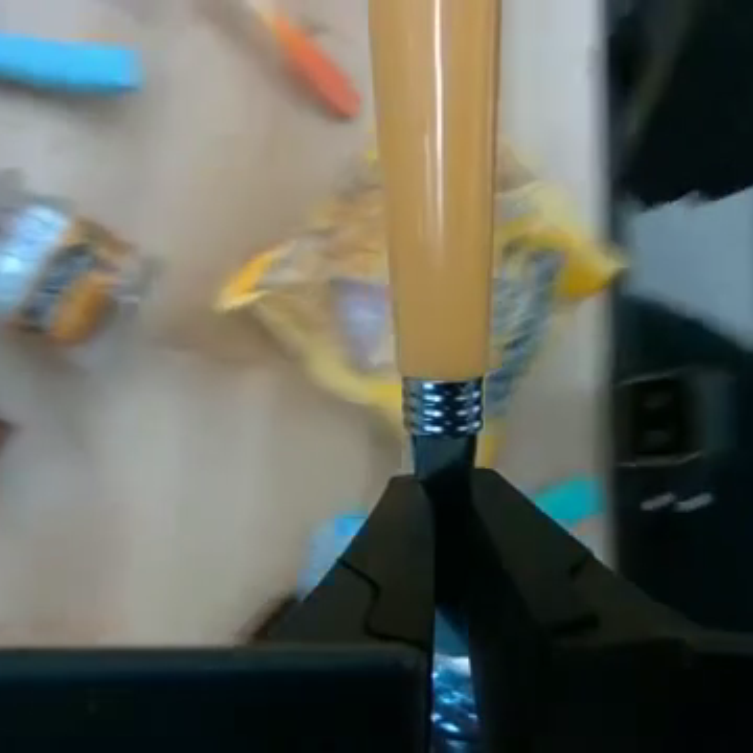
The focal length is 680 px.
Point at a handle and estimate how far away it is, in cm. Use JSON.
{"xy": [436, 34], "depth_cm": 7.8}
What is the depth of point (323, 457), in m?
0.265
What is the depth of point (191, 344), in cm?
24.5
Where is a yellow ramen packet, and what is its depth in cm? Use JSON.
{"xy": [310, 285], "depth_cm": 23.7}
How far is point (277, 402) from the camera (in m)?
0.259
